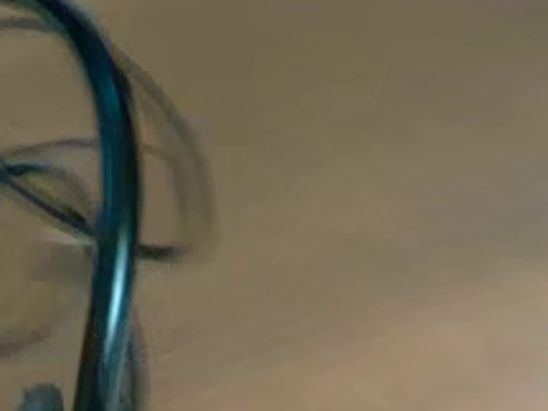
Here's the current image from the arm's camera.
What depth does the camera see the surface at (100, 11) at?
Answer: 56.6 centimeters
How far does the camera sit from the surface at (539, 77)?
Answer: 51.7 centimeters
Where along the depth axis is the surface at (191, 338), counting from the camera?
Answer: 52.5 centimeters
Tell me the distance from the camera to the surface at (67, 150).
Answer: 55.5 centimeters
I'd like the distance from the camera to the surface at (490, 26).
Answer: 52.6 centimeters
